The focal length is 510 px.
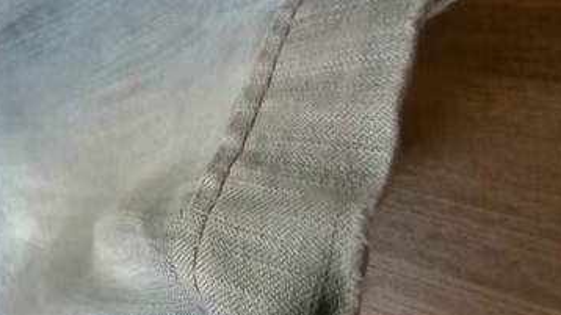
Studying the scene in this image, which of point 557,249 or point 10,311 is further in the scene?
point 10,311

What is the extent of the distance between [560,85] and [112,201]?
0.670 feet

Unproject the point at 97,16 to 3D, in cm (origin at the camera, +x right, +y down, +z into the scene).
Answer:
(-8.5, -6.6, 23.2)

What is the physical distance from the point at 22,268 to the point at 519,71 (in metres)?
0.305

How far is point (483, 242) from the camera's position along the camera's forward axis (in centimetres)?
15.5

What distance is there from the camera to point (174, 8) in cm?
20.3

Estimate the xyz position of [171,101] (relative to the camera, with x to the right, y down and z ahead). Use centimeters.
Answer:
(-4.7, -2.4, 21.6)

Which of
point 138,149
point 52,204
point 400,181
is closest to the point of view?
point 400,181

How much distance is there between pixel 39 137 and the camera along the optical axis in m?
0.286

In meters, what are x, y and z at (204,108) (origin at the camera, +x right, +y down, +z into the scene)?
(-0.031, -0.020, 0.203)

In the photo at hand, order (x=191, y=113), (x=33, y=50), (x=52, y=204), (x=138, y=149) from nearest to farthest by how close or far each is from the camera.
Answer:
(x=191, y=113)
(x=138, y=149)
(x=33, y=50)
(x=52, y=204)

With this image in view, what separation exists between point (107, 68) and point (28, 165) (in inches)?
4.13

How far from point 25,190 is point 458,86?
0.265 metres

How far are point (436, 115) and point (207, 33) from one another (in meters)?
0.092

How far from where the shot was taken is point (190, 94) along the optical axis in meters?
0.208

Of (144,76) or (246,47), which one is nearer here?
(246,47)

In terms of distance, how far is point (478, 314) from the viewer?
0.528 feet

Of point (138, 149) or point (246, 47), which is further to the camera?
point (138, 149)

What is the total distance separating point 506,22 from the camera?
0.137m

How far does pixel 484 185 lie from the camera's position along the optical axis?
0.151 meters

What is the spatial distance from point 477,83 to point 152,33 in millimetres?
134

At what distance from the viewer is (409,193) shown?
0.542 ft

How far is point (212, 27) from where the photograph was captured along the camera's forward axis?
0.634 feet
